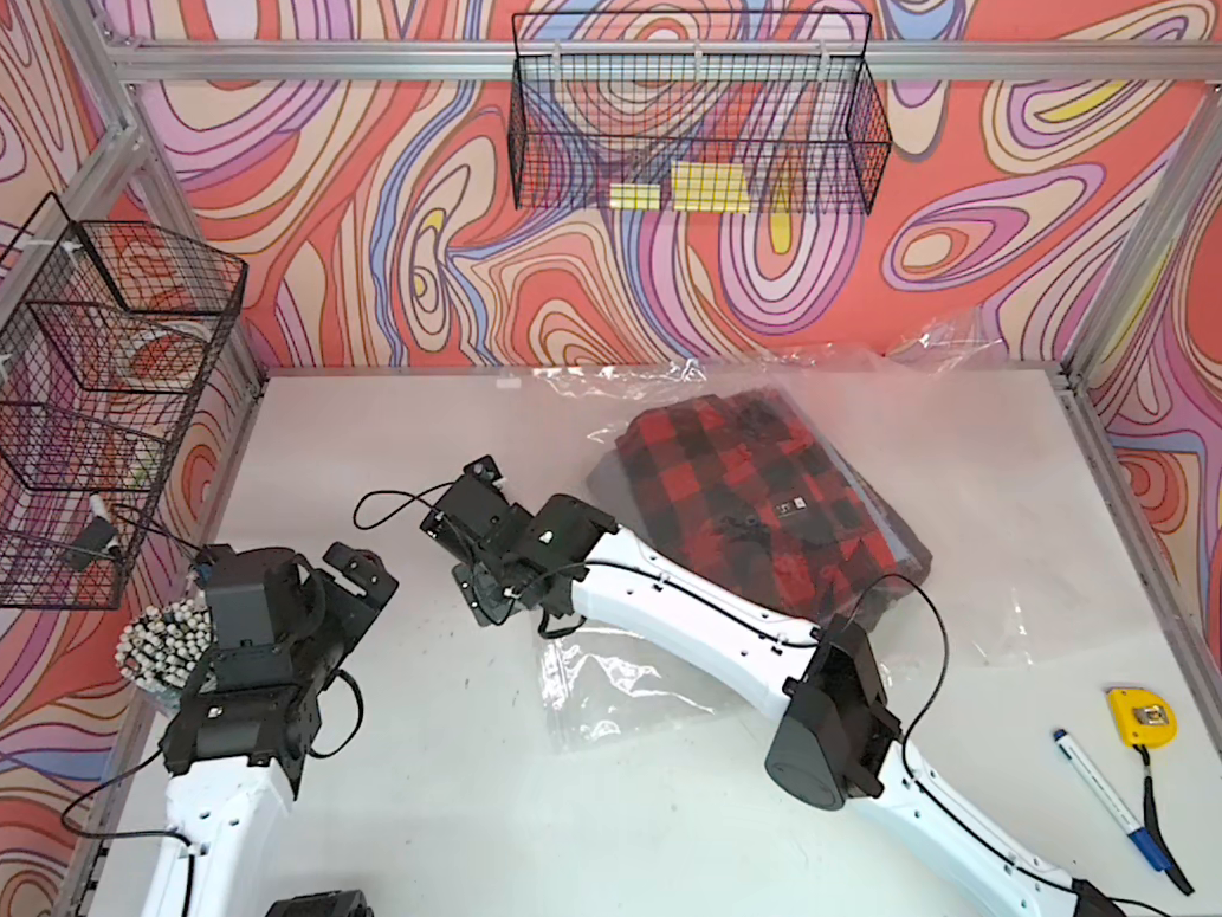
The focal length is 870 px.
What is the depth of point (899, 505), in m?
1.06
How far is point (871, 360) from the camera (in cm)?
116.4
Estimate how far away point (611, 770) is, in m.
0.88
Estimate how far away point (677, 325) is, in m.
1.22
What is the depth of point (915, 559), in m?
0.99
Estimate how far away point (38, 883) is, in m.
0.81
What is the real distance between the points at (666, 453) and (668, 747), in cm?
32.6
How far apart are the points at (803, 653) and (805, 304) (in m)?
0.70
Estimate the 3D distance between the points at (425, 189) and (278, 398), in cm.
38.9
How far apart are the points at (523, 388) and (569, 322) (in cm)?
15.5
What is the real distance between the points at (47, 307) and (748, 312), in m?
0.81
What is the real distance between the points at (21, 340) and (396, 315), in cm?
50.0
